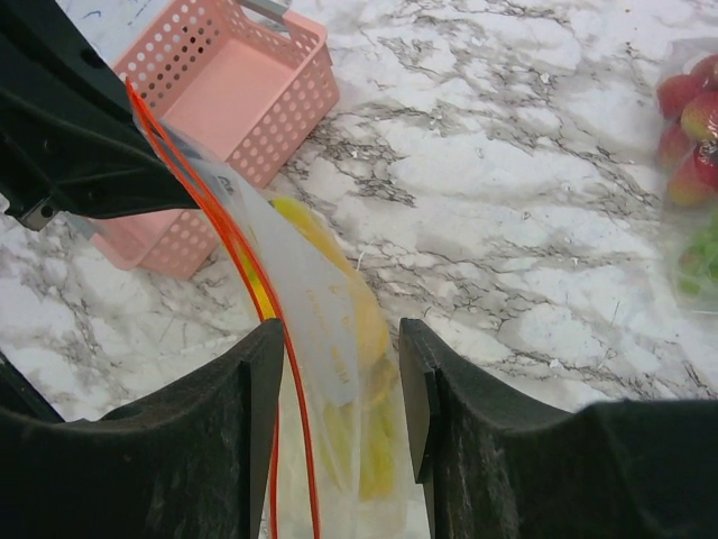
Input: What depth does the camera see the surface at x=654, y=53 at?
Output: Maybe 41.9 centimeters.
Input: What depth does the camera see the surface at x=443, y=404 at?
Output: Maybe 8.1 centimeters.
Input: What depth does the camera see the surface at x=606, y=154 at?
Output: Maybe 40.0 centimeters.
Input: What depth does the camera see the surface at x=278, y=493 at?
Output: Maybe 37.9 centimeters.
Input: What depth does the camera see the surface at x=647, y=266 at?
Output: Maybe 36.3 centimeters.
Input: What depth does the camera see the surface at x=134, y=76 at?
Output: Maybe 49.7 centimeters.
